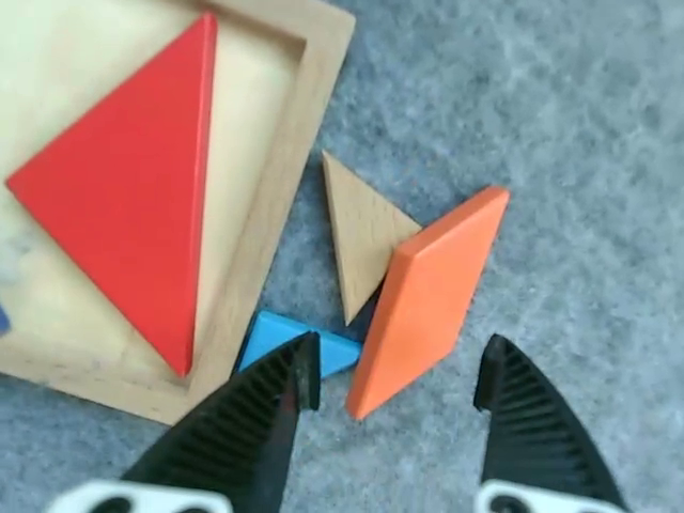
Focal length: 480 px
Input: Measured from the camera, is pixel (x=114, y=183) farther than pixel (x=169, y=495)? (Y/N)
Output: Y
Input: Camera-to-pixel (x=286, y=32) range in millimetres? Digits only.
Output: 120
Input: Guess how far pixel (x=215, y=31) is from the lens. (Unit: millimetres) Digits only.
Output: 121
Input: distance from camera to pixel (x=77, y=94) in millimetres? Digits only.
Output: 125
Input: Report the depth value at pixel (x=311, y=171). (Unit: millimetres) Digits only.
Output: 134
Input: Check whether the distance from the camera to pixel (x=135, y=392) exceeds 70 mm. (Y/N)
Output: Y
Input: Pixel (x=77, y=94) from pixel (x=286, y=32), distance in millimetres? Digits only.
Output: 57
